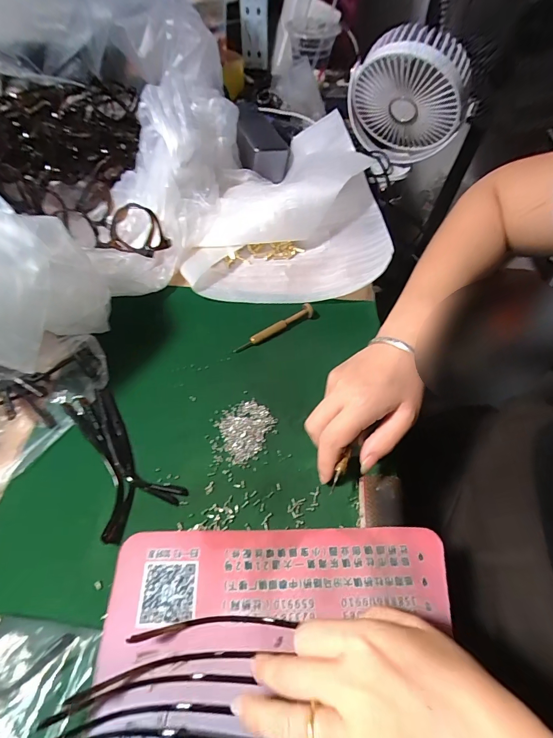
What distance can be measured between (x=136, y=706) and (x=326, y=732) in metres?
0.13

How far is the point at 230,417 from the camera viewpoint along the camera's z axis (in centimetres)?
33.3

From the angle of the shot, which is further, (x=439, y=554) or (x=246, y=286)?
(x=246, y=286)

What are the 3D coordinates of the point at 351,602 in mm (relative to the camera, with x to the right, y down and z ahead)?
(52, 161, 257)

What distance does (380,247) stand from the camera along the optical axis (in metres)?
0.42

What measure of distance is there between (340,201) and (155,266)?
0.22 m

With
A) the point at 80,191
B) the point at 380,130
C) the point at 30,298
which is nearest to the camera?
the point at 30,298

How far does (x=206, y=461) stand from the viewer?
31.1cm

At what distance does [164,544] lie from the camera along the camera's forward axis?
0.885ft

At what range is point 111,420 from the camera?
0.33 m

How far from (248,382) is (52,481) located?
0.18 m

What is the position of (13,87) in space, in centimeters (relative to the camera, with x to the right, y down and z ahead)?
(-38.0, -40.6, 53.4)

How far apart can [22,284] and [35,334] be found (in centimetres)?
3.9

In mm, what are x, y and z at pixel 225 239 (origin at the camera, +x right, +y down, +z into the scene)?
(-60, -152, 436)

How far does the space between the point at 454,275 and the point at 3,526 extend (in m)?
0.41

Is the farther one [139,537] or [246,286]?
[246,286]

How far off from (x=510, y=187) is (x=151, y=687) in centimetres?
47.1

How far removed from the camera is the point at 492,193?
13.30 inches

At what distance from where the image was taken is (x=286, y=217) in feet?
1.39

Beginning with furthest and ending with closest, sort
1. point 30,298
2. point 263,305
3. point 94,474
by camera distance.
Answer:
1. point 263,305
2. point 94,474
3. point 30,298

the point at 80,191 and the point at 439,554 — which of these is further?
the point at 80,191

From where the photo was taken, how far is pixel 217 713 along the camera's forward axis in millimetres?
220

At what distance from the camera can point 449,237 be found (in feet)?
1.11
